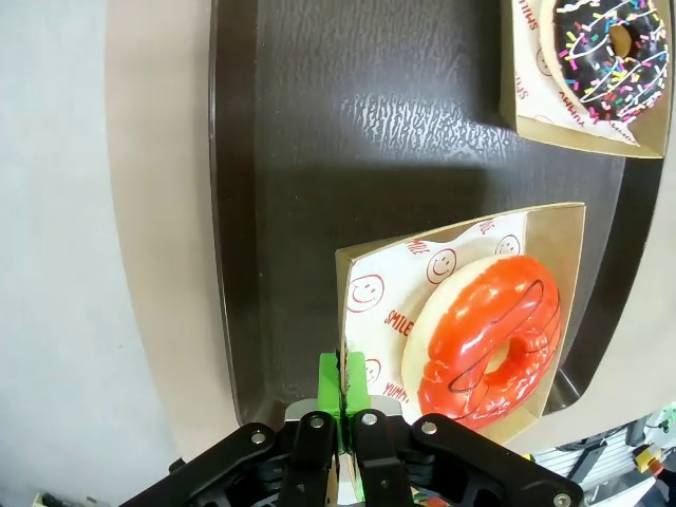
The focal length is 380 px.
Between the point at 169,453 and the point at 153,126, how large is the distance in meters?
1.89

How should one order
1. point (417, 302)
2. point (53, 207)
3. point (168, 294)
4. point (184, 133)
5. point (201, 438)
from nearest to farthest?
point (417, 302) < point (184, 133) < point (168, 294) < point (201, 438) < point (53, 207)

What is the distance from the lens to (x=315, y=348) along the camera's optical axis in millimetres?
251

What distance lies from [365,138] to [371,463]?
161 millimetres

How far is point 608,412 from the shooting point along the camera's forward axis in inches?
13.28

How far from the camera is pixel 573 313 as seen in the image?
26.1 centimetres

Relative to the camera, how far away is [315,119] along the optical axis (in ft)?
0.63

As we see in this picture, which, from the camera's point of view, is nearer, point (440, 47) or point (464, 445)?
point (464, 445)

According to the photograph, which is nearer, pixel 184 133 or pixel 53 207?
pixel 184 133

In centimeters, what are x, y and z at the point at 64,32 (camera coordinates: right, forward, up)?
(-79.9, 76.8, 66.4)

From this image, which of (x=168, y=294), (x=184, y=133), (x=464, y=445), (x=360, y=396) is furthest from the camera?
(x=168, y=294)

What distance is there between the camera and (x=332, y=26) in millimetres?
171

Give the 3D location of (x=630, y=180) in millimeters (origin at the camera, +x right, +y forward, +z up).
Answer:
(209, 212, 56)

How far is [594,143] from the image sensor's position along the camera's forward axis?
0.18 m

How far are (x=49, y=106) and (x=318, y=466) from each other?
4.247 ft

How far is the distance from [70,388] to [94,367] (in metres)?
0.25

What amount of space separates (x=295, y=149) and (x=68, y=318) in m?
1.47

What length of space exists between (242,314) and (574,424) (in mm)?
365

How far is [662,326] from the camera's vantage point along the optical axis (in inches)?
11.43

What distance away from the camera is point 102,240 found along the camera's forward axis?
1.09 metres

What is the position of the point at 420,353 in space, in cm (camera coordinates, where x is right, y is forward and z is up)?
(3.5, 15.4, -4.0)

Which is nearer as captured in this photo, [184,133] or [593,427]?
[184,133]

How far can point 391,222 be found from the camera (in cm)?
21.8
